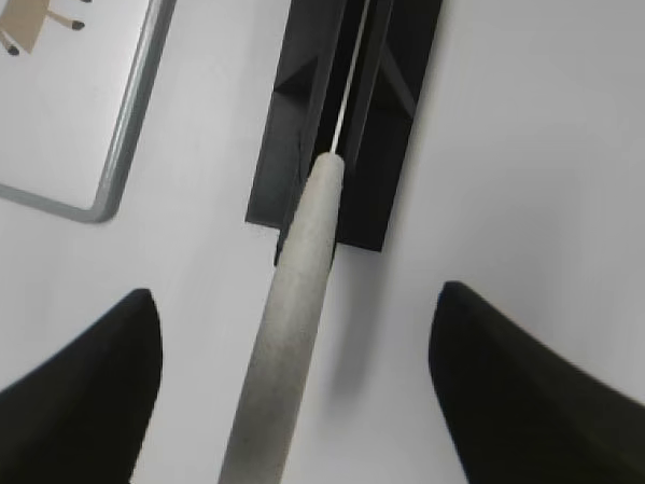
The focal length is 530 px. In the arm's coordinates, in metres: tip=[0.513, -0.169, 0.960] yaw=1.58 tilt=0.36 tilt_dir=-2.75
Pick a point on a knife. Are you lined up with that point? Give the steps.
Knife: at (285, 357)
Spot straight below the gripper: (312, 292)
Gap right in the image ≈ -0.007 m
Gap up in the image ≈ -0.019 m
Image right, in the arm's axes = (cos(yaw), sin(yaw)) = (cos(1.58), sin(1.58)) = (-0.009, 1.000)
Image up, in the arm's axes = (-sin(yaw), cos(yaw)) = (-1.000, -0.009)
Move = gap right × image right + gap up × image up = -0.007 × (-0.009, 1.000) + (-0.019) × (-1.000, -0.009) = (0.019, -0.007) m
Target = tip + move = (0.513, -0.169) + (0.019, -0.007) = (0.532, -0.176) m
Distance to move = √(0.019² + (-0.007)²) = 0.02025 m
Lined up (within 0.02 m)? 0.02025 ≥ 0.02, so no
